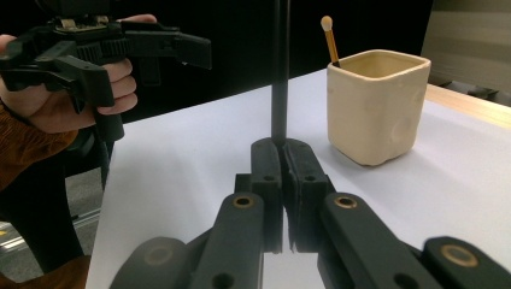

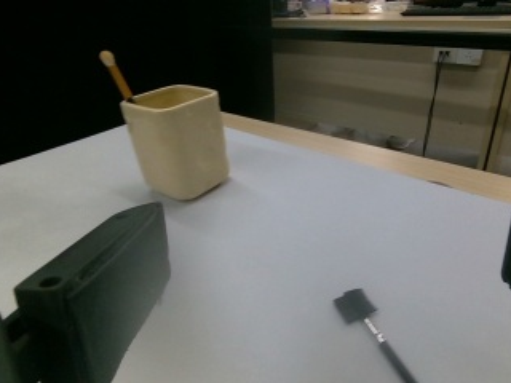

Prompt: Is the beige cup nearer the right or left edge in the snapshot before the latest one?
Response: right

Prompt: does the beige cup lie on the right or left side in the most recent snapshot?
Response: left

